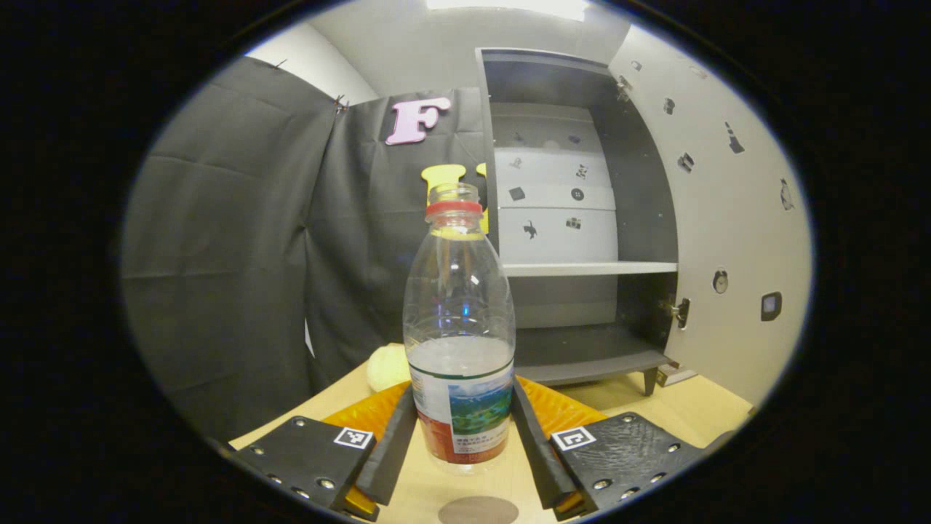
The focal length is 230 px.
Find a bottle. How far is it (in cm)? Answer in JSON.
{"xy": [460, 320], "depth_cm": 9.8}
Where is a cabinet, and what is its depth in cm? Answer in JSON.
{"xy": [582, 218], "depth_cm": 59.7}
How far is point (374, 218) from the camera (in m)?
0.828
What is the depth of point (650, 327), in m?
0.376
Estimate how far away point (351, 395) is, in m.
0.424
